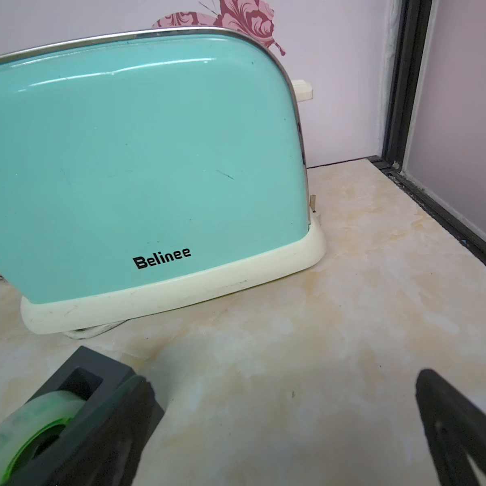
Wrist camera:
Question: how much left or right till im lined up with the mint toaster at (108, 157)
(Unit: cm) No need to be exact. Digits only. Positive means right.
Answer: -12

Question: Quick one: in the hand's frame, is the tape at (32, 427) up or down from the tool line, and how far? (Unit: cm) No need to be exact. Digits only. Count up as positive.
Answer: -5

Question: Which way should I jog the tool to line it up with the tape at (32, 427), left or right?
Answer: left

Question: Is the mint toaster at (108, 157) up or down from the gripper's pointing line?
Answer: up

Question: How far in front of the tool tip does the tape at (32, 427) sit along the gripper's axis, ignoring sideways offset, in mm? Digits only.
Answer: 13

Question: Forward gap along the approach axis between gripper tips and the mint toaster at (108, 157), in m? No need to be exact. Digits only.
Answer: 0.12

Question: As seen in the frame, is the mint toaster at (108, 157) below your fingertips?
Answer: no

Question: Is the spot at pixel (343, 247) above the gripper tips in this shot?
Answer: yes

